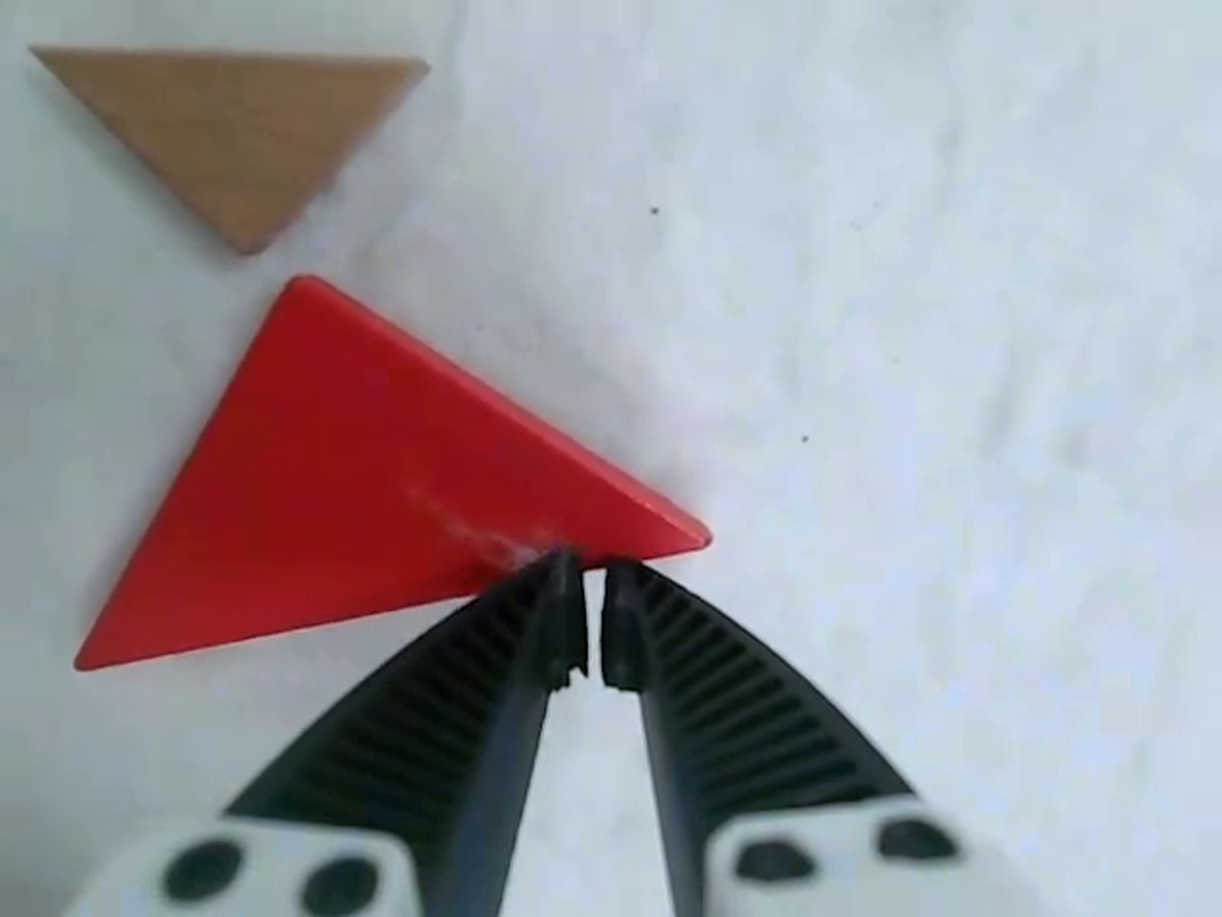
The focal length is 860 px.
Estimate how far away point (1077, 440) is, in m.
0.139
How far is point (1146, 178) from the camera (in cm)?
13.1
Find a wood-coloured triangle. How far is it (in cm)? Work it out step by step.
Location: (241, 125)
Opposite edges: (223, 237), (229, 52)
Size in pixels = sqrt((229 - 223)**2 + (237 - 52)**2) = 185 px
True size ~ 2.5 cm
Depth = focal length * true size / size in pixels = 860 * 2.5 / 185 = 11.6 cm
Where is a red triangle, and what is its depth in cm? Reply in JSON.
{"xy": [344, 497], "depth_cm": 12.7}
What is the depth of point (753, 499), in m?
0.138
